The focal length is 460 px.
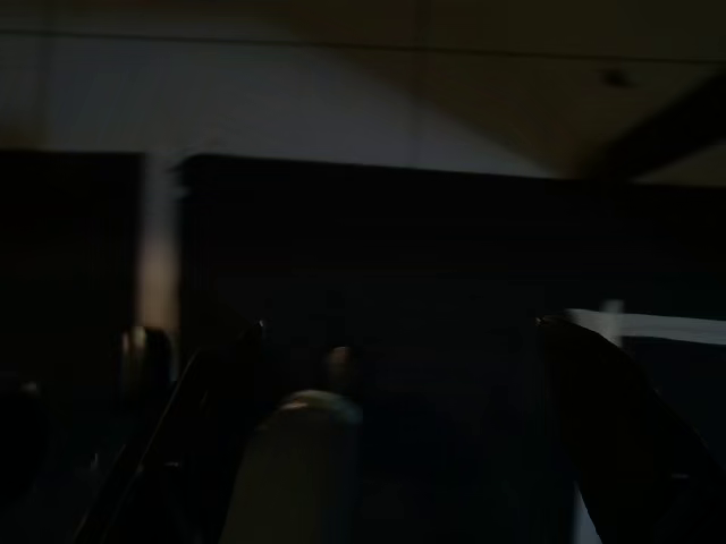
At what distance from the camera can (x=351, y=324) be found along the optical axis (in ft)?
2.19

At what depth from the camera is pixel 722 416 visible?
2.133ft

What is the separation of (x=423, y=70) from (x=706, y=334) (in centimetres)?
56.8

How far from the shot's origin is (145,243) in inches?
26.75

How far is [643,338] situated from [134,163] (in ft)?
2.61

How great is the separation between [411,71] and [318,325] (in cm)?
40.9

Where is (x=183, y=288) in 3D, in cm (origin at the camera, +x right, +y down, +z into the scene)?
(-26.8, 3.3, 67.7)

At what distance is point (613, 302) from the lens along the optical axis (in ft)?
2.17

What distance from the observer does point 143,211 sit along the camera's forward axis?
68.2 cm

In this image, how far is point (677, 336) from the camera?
25.86 inches

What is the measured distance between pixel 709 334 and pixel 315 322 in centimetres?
57.1

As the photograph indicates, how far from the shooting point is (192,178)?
0.68m

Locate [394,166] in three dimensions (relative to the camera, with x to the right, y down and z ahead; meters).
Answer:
(0.045, -0.149, 0.682)

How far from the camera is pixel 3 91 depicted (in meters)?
0.72

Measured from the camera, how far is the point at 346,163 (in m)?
0.68

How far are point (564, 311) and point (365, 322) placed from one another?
28.9 centimetres

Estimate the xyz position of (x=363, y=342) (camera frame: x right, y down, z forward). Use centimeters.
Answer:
(0.0, 11.2, 66.7)

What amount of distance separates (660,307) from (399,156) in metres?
0.44
